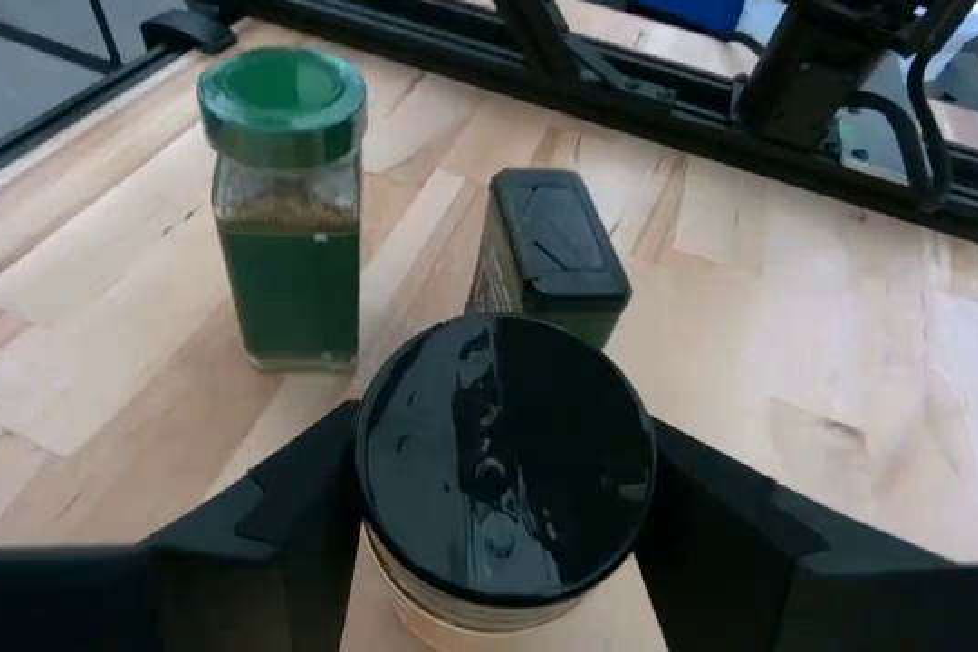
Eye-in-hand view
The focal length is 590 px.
- If you index the photo as a matrix with rows counted from the top, does the green-lidded jar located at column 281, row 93 sit in an earlier row than the black lid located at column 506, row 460?
[1] yes [2] no
- 1
- Assuming the lens faces south, is the green-lidded jar east or west of the black lid?
[1] east [2] west
- 1
- If the green-lidded jar and the black lid swapped places, would the green-lidded jar end up closer to the camera than it is now?
[1] yes [2] no
- 1
- If an editor dragged the two together until they overlapped, respecting occlusion by depth, which of the green-lidded jar or the black lid would stay fully visible?
[1] the black lid [2] the green-lidded jar
- 1
- If the photo were rotated 180 degrees, would the green-lidded jar be to the left or right of the black lid?
[1] left [2] right
- 2
